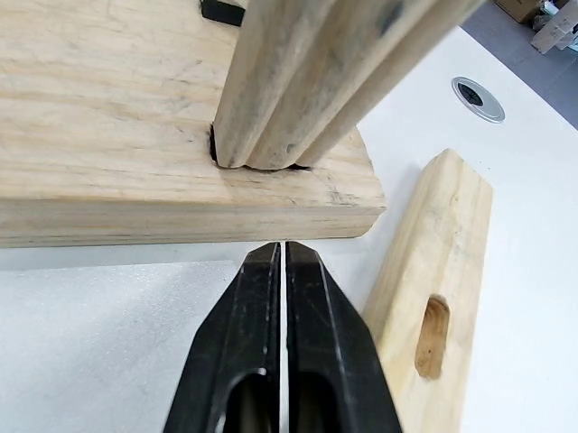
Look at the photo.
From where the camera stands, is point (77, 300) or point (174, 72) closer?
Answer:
point (77, 300)
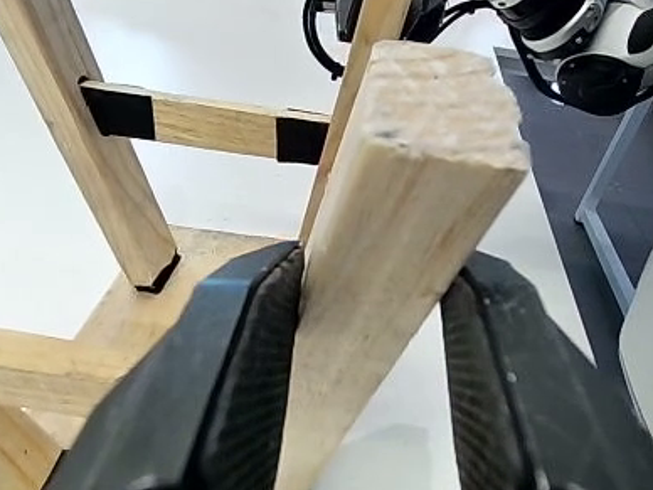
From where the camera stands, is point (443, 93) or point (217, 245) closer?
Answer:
point (443, 93)
